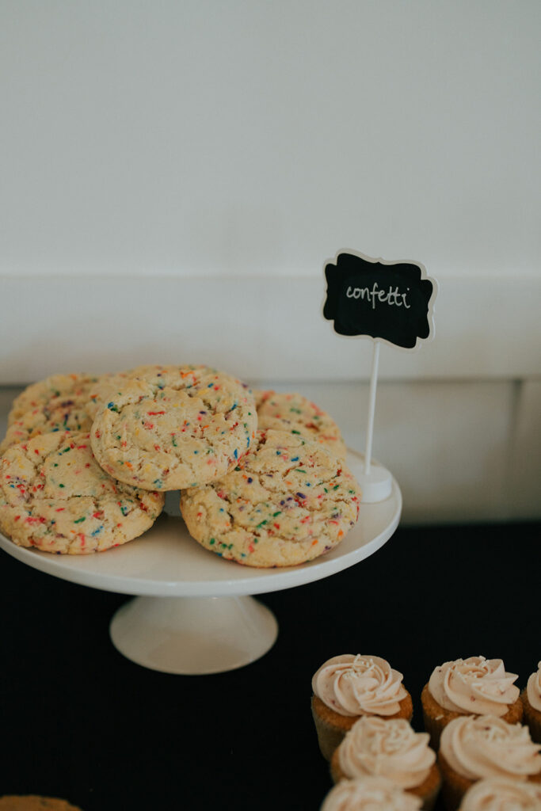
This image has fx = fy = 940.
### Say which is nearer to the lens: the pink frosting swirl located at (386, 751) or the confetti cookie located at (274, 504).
the pink frosting swirl

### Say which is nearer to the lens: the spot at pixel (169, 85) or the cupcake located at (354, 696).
the cupcake located at (354, 696)

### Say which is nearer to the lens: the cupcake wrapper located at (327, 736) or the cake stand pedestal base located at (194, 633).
the cupcake wrapper

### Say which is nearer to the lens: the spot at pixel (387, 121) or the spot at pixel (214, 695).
the spot at pixel (214, 695)

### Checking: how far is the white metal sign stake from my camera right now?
55.3 centimeters

